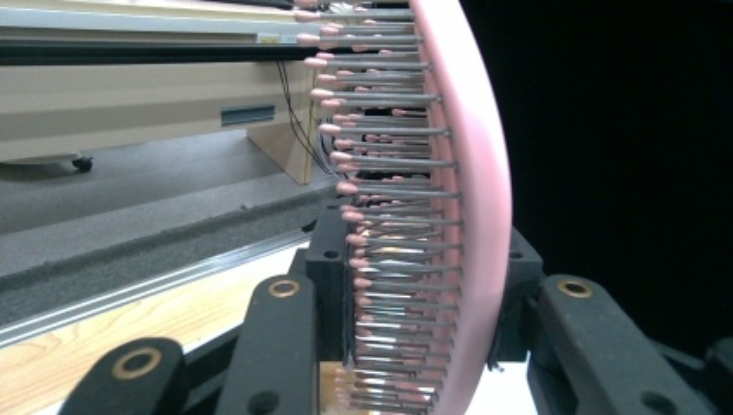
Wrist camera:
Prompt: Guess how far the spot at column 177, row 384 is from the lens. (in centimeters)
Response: about 5.6 cm

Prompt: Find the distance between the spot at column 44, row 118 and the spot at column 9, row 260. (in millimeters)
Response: about 473 mm

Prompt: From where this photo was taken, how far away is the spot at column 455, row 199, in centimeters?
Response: about 7.2 cm

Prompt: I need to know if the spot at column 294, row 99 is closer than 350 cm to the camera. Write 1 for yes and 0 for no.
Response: 1

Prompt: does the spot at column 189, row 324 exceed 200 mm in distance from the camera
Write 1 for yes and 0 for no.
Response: 1

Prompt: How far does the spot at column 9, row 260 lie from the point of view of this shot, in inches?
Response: about 45.6 in

